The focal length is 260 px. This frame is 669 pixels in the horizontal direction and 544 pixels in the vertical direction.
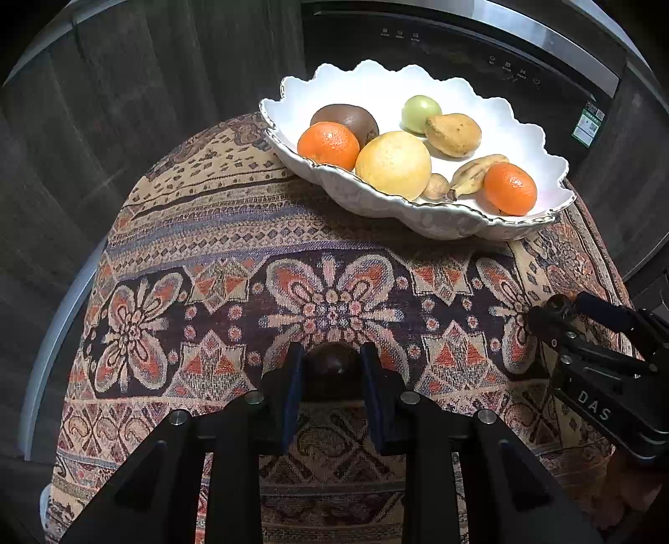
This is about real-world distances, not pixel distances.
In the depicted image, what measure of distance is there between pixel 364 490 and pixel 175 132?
0.478 metres

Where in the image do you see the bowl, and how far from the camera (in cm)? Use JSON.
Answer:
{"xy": [451, 217], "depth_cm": 11.5}

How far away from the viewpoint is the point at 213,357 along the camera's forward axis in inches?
5.60

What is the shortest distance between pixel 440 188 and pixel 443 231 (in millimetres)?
68

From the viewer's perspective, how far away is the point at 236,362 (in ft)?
0.463

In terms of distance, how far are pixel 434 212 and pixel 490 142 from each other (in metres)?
0.210

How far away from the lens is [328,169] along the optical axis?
12.0 cm

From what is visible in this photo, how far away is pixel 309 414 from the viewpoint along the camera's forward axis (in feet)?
0.421

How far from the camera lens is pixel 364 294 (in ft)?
0.536

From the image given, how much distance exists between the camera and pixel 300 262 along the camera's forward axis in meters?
0.175

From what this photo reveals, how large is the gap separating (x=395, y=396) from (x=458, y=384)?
8.0 cm

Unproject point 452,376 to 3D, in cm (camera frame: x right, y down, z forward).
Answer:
(7.2, 5.5, 13.5)

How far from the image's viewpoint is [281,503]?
0.329 feet

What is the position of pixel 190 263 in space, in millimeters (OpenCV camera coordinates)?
(-109, -17, 177)

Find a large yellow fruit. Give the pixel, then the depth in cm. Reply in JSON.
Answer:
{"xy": [393, 164], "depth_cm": 15.0}

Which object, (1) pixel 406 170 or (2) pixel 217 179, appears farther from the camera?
(2) pixel 217 179

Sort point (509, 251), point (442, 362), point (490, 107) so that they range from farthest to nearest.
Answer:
point (490, 107) > point (509, 251) > point (442, 362)

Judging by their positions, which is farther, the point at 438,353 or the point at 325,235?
the point at 325,235

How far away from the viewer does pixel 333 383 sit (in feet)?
0.352
